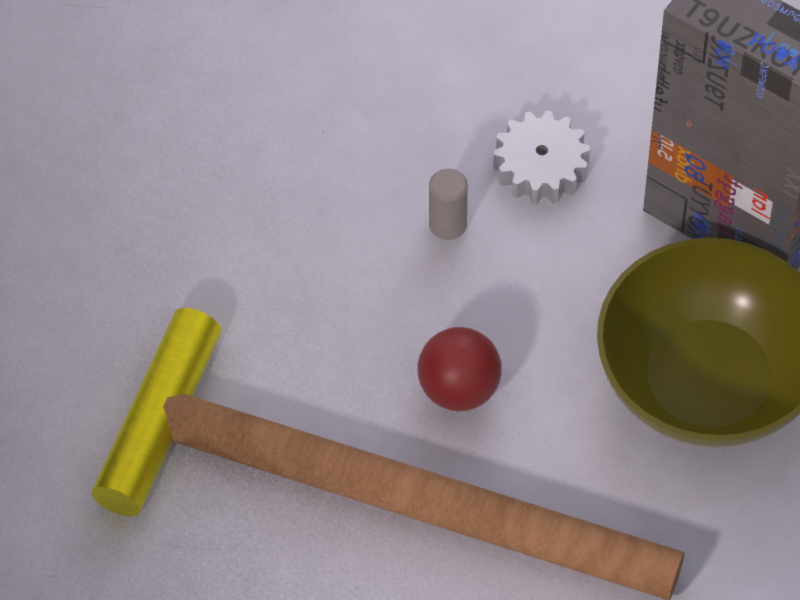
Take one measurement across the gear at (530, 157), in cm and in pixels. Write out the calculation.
Real size: about 5.0 cm
Edge pixels: (494, 157), (588, 157)
Apparent size = 588 - 494 = 94 px
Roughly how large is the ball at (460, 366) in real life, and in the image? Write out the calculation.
Real size: about 4.2 cm
Edge pixels: (460, 327), (460, 410)
Apparent size = 410 - 327 = 83 px
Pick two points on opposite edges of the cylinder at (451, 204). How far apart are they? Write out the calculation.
Real size: about 1.9 cm
Edge pixels: (429, 204), (466, 204)
Apparent size = 466 - 429 = 37 px
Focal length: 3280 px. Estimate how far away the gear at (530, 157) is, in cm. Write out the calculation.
Depth = focal length * real size / apparent size = 3280 * 5.0 / 94 = 174.5 cm
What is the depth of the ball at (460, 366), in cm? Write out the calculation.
Depth = focal length * real size / apparent size = 3280 * 4.2 / 83 = 166.0 cm
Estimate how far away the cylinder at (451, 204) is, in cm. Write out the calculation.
Depth = focal length * real size / apparent size = 3280 * 1.9 / 37 = 168.4 cm
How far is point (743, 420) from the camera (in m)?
1.67
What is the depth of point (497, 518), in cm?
161.7
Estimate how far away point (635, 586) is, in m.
1.61
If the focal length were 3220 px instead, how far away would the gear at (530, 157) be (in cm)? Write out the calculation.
Depth = focal length * real size / apparent size = 3220 * 5.0 / 94 = 171.3 cm
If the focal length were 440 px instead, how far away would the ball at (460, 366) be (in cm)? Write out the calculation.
Depth = focal length * real size / apparent size = 440 * 4.2 / 83 = 22.3 cm
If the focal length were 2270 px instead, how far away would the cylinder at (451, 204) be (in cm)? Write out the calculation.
Depth = focal length * real size / apparent size = 2270 * 1.9 / 37 = 116.6 cm
